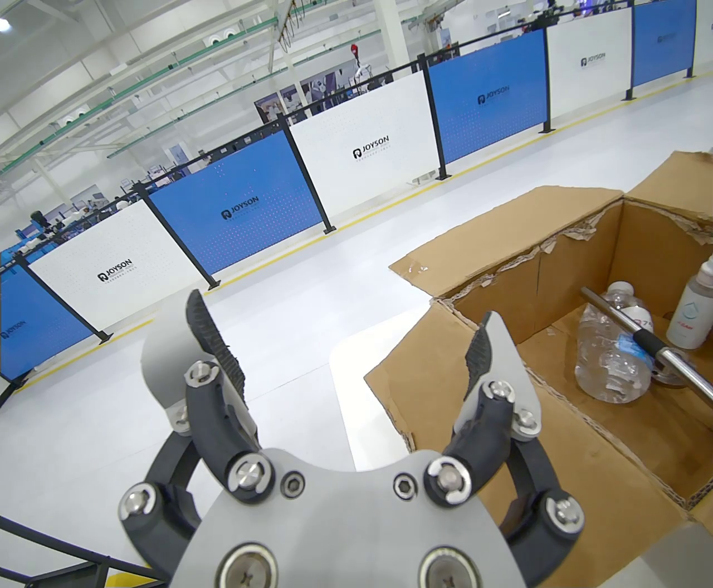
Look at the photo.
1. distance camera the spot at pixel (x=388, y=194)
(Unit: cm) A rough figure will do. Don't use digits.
two hundred ninety-nine centimetres
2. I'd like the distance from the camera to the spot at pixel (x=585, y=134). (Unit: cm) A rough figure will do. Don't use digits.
two hundred fifty-six centimetres
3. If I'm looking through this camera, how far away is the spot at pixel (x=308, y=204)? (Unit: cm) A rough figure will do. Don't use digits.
two hundred seventy-four centimetres
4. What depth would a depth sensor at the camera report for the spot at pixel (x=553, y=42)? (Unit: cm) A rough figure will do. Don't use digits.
two hundred fifty centimetres
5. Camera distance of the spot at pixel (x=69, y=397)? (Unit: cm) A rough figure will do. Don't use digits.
two hundred nineteen centimetres
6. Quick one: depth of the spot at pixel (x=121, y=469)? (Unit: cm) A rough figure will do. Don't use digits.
one hundred forty centimetres
